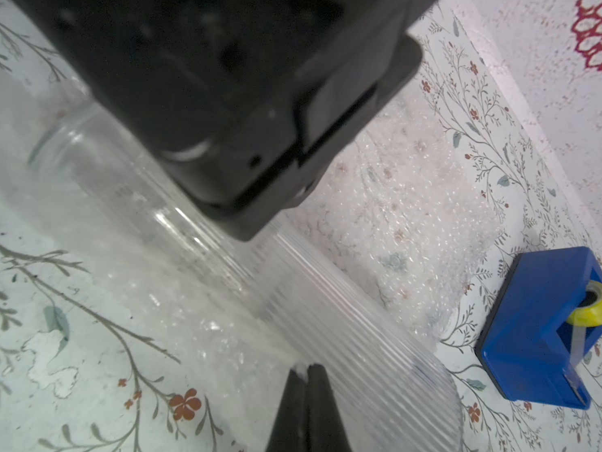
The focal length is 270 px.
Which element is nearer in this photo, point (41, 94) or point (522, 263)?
point (41, 94)

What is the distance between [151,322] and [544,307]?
0.330m

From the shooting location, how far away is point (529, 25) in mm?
372

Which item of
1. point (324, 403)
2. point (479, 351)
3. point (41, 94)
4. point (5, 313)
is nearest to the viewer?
point (324, 403)

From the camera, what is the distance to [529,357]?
228 mm

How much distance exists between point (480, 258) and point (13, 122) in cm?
39.0

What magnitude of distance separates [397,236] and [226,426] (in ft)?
0.622

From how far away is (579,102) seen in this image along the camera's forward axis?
0.388 metres

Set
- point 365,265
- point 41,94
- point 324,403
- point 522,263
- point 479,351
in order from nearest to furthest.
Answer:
point 324,403
point 41,94
point 365,265
point 479,351
point 522,263

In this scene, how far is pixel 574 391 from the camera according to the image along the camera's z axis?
0.211 m

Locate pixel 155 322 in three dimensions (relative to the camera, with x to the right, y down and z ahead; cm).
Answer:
(-8.0, 4.9, 15.2)

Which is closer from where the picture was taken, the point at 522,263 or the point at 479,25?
the point at 522,263

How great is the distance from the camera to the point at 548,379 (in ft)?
0.721

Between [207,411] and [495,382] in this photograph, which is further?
[495,382]

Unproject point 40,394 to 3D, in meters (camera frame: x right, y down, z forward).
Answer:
(-0.120, 0.072, 0.128)

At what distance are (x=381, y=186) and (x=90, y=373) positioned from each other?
237 millimetres

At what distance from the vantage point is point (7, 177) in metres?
0.140

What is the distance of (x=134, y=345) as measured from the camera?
147 millimetres

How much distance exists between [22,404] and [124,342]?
0.042 metres

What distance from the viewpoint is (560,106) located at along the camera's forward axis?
404 millimetres

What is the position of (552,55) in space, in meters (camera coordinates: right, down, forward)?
(0.357, -0.225, 0.375)

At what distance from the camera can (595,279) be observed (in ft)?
0.891

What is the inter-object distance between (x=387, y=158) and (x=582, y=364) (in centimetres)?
38.3
